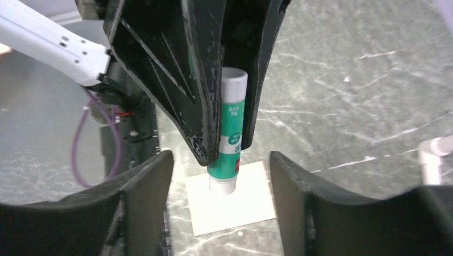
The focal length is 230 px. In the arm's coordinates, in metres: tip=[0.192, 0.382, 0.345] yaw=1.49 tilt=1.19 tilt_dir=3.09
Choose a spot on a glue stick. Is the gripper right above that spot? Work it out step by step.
Glue stick: pixel (224, 168)
Spot straight below the gripper: (221, 155)
Error right in the picture ≈ 0.003 m
Error up in the picture ≈ -0.011 m
Picture right, in the arm's axes = (cos(yaw), sin(yaw)) = (cos(1.49), sin(1.49)) = (0.081, 0.997)
Picture up, in the arm's axes = (-sin(yaw), cos(yaw)) = (-0.997, 0.081)
Move = error right × picture right + error up × picture up = 0.003 × (0.081, 0.997) + (-0.011) × (-0.997, 0.081) = (0.011, 0.002) m
Goal = tip + move = (0.192, 0.382) + (0.011, 0.002) = (0.203, 0.384) m
Distance to move = √(0.011² + 0.002²) = 0.011 m
Lined up (within 0.02 m)? 0.011 < 0.02, so yes
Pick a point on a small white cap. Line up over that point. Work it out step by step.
Small white cap: pixel (222, 186)
Spot straight below the gripper: (221, 155)
Error right in the picture ≈ 0.001 m
Error up in the picture ≈ -0.020 m
Picture right, in the arm's axes = (cos(yaw), sin(yaw)) = (cos(1.49), sin(1.49)) = (0.081, 0.997)
Picture up, in the arm's axes = (-sin(yaw), cos(yaw)) = (-0.997, 0.081)
Move = error right × picture right + error up × picture up = 0.001 × (0.081, 0.997) + (-0.020) × (-0.997, 0.081) = (0.020, -0.001) m
Goal = tip + move = (0.192, 0.382) + (0.020, -0.001) = (0.212, 0.381) m
Distance to move = √(0.020² + (-0.001)²) = 0.02002 m
Already lined up (within 0.02 m)? 0.02002 ≥ 0.02, so no
